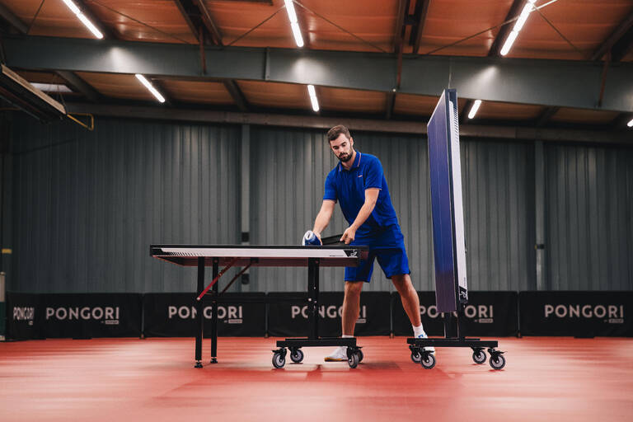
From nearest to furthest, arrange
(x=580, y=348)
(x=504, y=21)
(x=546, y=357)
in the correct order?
(x=546, y=357) < (x=580, y=348) < (x=504, y=21)

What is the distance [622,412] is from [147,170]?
42.5 ft

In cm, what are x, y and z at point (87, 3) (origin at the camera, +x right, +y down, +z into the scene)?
(-379, -344, 1027)

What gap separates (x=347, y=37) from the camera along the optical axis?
11086 millimetres

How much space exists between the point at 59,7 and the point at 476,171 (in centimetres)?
956

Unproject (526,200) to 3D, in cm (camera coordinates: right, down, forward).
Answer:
(500, -25, 1475)

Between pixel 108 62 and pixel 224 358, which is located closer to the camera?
pixel 224 358

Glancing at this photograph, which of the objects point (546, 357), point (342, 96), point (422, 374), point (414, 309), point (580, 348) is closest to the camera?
point (422, 374)

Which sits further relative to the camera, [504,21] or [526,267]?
[526,267]

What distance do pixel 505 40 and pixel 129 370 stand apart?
28.4ft

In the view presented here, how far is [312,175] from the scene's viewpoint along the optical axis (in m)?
14.6

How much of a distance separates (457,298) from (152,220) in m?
11.0

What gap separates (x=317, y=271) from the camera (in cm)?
463

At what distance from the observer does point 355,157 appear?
4891 mm

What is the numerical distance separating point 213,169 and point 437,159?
1017 cm

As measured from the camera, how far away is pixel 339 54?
1158 centimetres

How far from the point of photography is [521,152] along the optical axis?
48.9 feet

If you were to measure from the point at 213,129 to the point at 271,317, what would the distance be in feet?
20.1

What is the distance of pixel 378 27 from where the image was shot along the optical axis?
10641 millimetres

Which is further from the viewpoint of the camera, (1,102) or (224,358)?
(1,102)

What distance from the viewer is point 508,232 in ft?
48.0

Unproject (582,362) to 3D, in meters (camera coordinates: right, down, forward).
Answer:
(2.23, 1.27, 5.19)

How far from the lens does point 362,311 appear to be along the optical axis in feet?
33.3
